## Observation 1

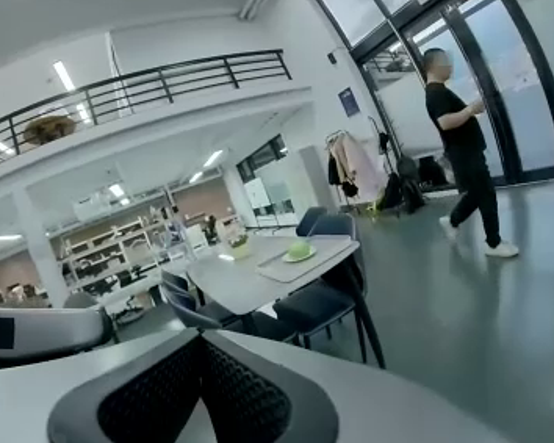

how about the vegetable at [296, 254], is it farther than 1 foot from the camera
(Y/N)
Y
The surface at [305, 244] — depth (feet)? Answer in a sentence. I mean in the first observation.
The camera sees the surface at [305, 244] at a depth of 3.5 feet.
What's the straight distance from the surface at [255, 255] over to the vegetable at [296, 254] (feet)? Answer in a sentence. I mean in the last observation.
The vector from the surface at [255, 255] to the vegetable at [296, 254] has a length of 1.4 feet.
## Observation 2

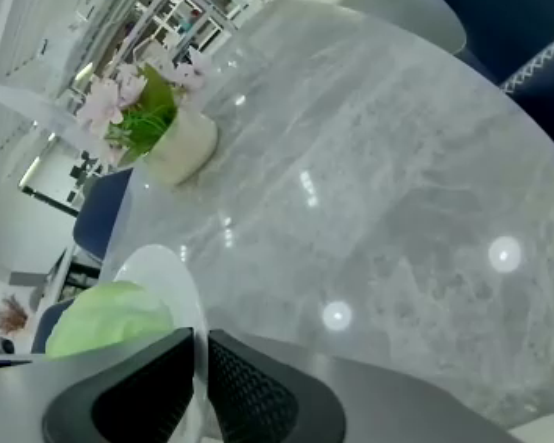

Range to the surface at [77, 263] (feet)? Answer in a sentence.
The surface at [77, 263] has a depth from the camera of 3.3 feet.
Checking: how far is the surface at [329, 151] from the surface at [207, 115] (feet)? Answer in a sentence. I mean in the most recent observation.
The estimated distance from the surface at [207, 115] to the surface at [329, 151] is 1.0 feet.
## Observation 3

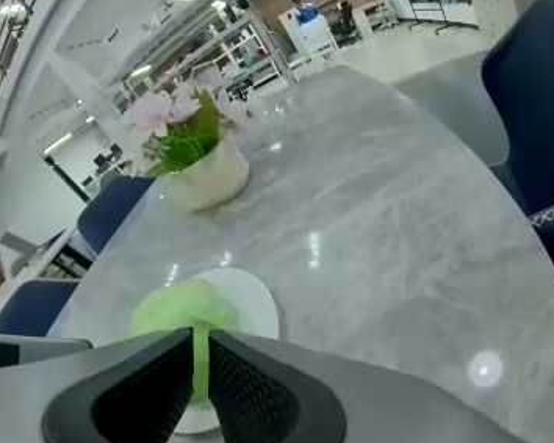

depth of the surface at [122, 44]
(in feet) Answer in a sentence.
Looking through the camera, the surface at [122, 44] is about 5.5 feet away.
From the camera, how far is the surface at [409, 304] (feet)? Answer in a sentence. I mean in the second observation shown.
Seen from the camera, the surface at [409, 304] lies at a depth of 0.4 feet.
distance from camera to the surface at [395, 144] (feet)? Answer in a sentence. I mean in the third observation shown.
The range from the camera to the surface at [395, 144] is 0.9 feet.
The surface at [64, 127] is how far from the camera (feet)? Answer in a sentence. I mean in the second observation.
The surface at [64, 127] has a depth from the camera of 6.4 feet.
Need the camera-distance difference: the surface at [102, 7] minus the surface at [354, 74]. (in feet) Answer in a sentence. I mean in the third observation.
The distance from the camera to the surface at [102, 7] exceeds that to the surface at [354, 74] by 4.0 feet.
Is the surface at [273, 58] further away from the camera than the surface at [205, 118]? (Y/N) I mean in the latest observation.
Y
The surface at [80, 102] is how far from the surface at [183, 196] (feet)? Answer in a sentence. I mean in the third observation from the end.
From the surface at [183, 196] to the surface at [80, 102] it is 15.5 feet.
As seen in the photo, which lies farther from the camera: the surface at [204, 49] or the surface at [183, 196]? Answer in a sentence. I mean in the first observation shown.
Comparing how far the surface at [204, 49] and the surface at [183, 196] are from the camera, the farther is the surface at [183, 196].
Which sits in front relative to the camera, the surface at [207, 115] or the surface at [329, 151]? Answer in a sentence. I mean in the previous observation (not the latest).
Comparing the surface at [207, 115] and the surface at [329, 151], the smaller distance from the camera belongs to the surface at [329, 151].
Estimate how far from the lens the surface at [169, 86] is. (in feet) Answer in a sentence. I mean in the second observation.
The surface at [169, 86] lies at roughly 0.9 feet from the camera.
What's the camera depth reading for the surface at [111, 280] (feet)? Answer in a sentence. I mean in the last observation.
The z-distance from the camera to the surface at [111, 280] is 1.1 feet.
